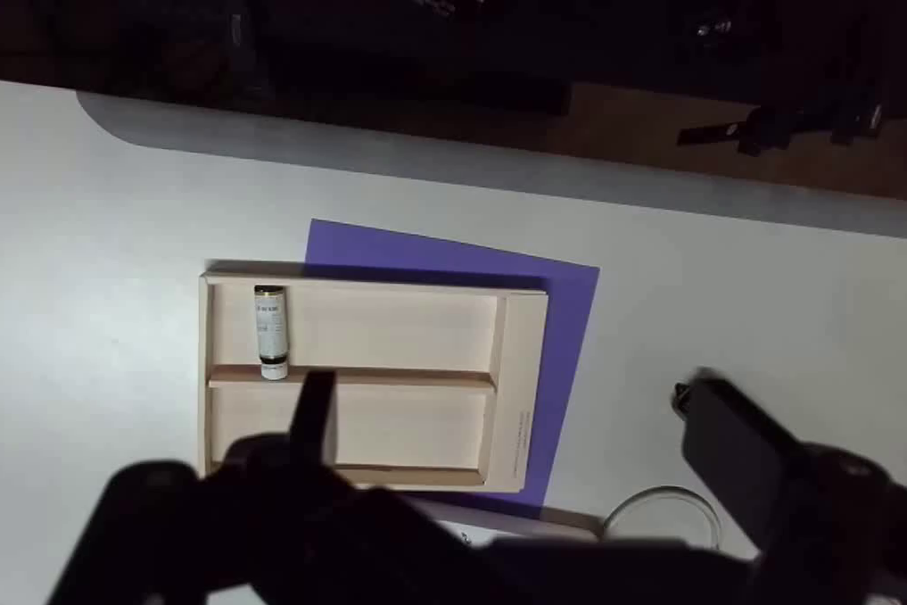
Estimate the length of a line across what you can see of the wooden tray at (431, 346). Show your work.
Real size ≈ 28.9 cm
Opposite edges: (202, 373), (534, 393)
Size in pixels = √((534 − 202)² + (393 − 373)²) = 333 px
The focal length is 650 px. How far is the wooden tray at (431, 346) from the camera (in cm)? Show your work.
Distance from the camera = focal length × real size ÷ size in pixels = 650 × 28.9 ÷ 333 = 56.4 cm
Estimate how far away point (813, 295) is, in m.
0.619
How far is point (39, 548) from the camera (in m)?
0.581
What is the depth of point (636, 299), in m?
0.595
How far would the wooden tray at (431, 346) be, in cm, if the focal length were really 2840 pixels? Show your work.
Distance from the camera = focal length × real size ÷ size in pixels = 2840 × 28.9 ÷ 333 = 246.5 cm
